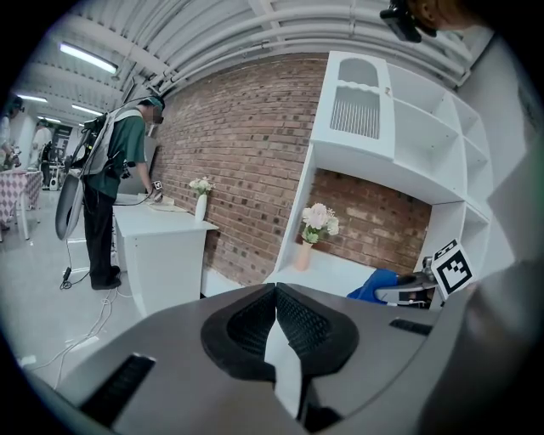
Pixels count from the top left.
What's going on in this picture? A gripper camera looks out over a bright room with a brick-patterned wall and white furniture, where a person in a green top and cap is working at a white desk.
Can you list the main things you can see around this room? There are white shelves and cabinets, a brick-patterned wall, vases of flowers, a white desk, a blue item, a black-and-white square marker, ceiling lights and a person wearing a cap.
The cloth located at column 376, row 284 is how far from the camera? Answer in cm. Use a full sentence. Along the camera's viewing axis, the cloth located at column 376, row 284 is 21.3 cm out.
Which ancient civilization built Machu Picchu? Machu Picchu was built by the Inca in the fifteenth century.
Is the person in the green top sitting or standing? Standing
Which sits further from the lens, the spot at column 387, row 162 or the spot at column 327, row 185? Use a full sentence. Between the spot at column 327, row 185 and the spot at column 387, row 162, the more distant from the lens is the spot at column 327, row 185.
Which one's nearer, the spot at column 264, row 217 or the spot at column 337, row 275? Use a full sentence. For the spot at column 264, row 217 versus the spot at column 337, row 275, closer to the camera is the spot at column 337, row 275.
